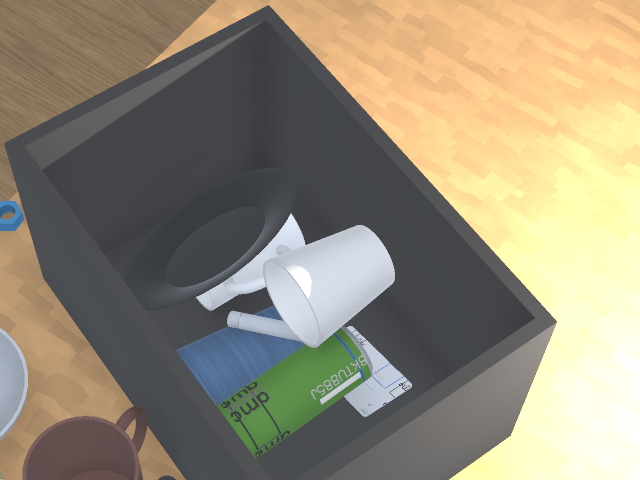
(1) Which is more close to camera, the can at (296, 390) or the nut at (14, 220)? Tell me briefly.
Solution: Looks like the can.
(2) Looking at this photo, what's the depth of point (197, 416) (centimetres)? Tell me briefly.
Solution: 95.6 centimeters from the camera.
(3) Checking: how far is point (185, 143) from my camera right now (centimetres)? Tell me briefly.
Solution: Somewhere near 119.8 centimeters.
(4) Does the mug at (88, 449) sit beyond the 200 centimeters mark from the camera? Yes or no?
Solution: no
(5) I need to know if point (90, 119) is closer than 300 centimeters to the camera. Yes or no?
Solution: yes
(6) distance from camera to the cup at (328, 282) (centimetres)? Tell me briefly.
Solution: 102.6 centimeters, roughly.
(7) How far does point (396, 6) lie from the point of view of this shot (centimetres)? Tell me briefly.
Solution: Estimated at 143.3 centimeters.
